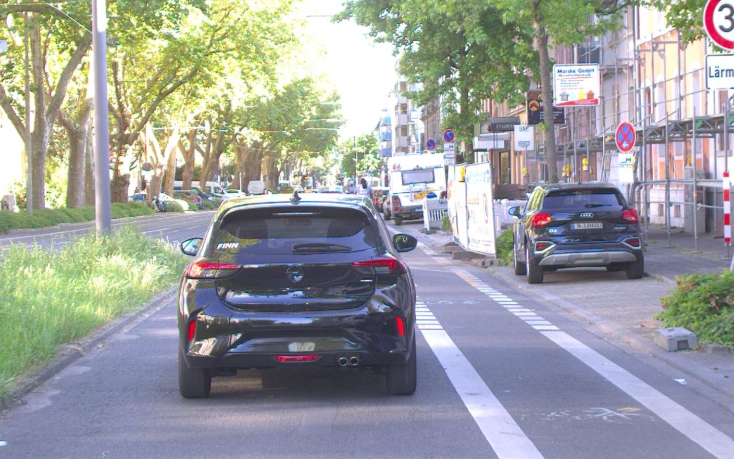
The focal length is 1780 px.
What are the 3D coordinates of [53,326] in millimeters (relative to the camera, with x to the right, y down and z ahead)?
(-2578, 796, 14682)

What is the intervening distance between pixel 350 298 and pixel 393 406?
92 cm

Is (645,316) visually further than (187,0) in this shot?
No

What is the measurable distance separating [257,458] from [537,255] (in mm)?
19108

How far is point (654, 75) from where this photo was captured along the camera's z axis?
162 feet

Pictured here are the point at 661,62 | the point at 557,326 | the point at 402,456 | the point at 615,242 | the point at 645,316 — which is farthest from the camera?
the point at 661,62

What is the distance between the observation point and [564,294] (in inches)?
990

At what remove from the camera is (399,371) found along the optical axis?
12.0 m

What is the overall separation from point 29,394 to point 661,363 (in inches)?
238

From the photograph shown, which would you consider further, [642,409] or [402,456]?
[642,409]

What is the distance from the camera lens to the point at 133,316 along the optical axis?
19453mm

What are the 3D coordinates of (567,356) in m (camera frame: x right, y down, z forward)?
(1.79, 1.12, 15.98)

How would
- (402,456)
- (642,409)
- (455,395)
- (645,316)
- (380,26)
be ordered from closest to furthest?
1. (402,456)
2. (642,409)
3. (455,395)
4. (645,316)
5. (380,26)

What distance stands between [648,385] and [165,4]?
52.6m

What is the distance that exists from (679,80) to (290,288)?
117 feet

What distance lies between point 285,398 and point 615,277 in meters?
16.3

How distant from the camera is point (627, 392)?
13.2 m

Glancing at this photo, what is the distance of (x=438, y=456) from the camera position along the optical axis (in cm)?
997

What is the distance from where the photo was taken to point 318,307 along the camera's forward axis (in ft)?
39.2

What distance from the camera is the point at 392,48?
56.2m

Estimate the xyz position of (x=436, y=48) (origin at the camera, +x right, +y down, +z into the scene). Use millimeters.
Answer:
(2168, -5596, 55378)

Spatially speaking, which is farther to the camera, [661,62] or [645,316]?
[661,62]

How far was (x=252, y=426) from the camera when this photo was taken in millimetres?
11325
